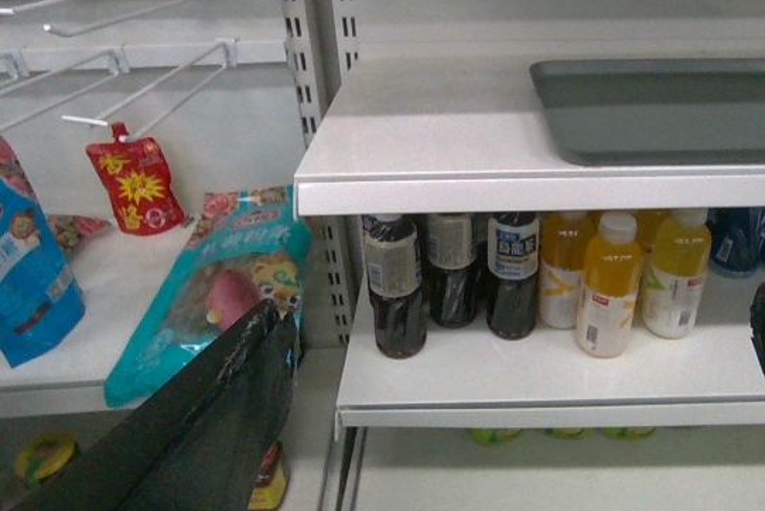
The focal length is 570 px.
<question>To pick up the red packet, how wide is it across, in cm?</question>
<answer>around 9.4 centimeters</answer>
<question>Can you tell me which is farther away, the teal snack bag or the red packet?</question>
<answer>the red packet</answer>
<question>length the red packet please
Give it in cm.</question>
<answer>around 17.1 centimeters</answer>
